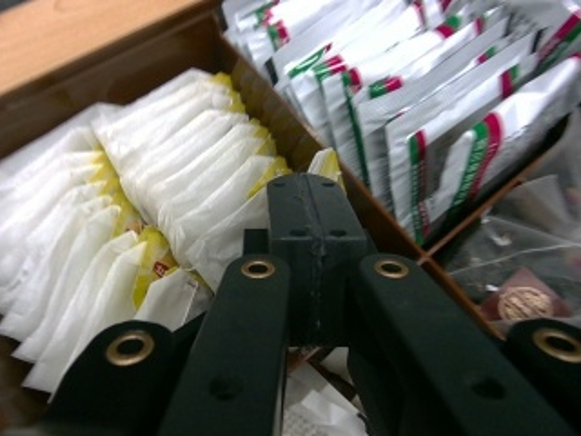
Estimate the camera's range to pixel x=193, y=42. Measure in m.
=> 0.161 m.
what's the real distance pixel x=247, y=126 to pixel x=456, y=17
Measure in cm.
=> 9.9 cm.
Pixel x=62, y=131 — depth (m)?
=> 0.148 m.
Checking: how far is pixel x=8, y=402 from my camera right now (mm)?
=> 103 mm.
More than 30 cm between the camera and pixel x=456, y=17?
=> No.
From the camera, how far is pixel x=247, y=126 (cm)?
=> 16.3 cm.
